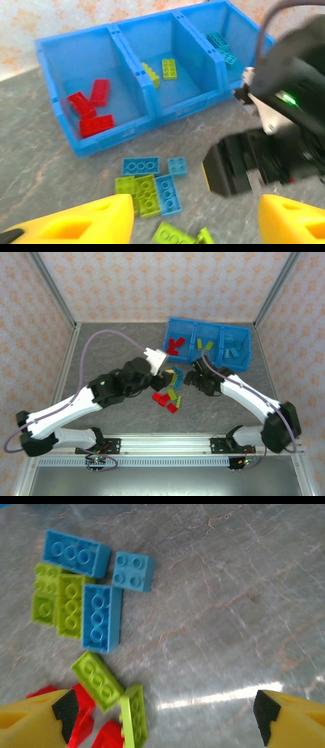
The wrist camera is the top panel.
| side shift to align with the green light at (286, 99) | right by 2.5 inches |
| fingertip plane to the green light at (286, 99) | 3.3 inches |
